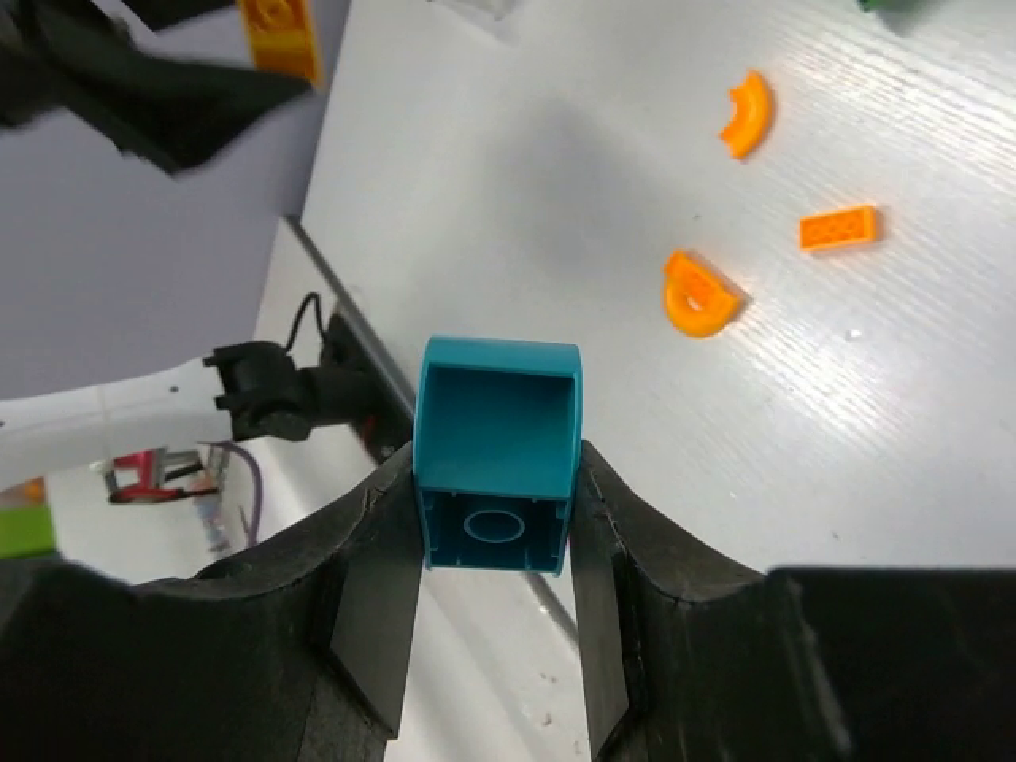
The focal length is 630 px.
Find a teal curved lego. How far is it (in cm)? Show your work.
Location: (499, 404)
Edges: (412, 450), (579, 459)
Span in the image = sqrt((579 - 412)**2 + (459 - 450)**2) = 167 px
Physical span ~ 3.3 cm
Depth = focal length * physical span / span in the image = 630 * 3.3 / 167 = 12.4 cm
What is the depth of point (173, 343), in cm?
83.6
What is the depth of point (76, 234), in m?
0.68
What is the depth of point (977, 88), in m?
0.25
